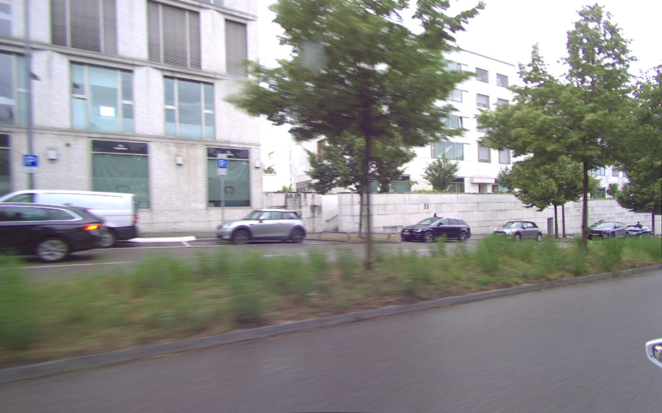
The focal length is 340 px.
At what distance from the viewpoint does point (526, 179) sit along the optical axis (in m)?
27.7

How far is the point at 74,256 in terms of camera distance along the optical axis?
362 inches

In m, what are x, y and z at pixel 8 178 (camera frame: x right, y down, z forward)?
(-15.03, -1.35, 15.72)

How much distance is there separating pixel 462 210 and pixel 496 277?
25824mm

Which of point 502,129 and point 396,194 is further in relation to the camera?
point 396,194

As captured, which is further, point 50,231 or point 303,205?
point 303,205

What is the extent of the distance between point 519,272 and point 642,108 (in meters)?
6.29

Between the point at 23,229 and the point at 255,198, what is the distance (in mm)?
13511

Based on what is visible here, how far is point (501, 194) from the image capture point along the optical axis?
112ft

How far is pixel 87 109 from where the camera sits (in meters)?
17.6

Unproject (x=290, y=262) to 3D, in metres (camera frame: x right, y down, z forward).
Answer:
(-0.76, 0.92, 6.02)

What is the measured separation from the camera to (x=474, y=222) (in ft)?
105

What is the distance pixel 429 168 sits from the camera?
30.5m

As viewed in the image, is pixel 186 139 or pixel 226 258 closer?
pixel 226 258

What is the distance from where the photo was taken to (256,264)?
5.97 metres

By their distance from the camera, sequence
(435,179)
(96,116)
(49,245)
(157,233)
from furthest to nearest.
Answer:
(435,179) > (96,116) > (157,233) > (49,245)

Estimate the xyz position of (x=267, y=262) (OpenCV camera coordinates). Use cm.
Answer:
(-116, 91, 600)

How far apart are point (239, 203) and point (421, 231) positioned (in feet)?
36.9

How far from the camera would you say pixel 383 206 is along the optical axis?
87.2 ft

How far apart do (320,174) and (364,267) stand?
11568mm

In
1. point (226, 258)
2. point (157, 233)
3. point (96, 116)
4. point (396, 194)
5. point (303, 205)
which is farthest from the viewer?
point (396, 194)

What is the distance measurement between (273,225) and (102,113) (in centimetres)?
1160

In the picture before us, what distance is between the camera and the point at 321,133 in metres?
6.85
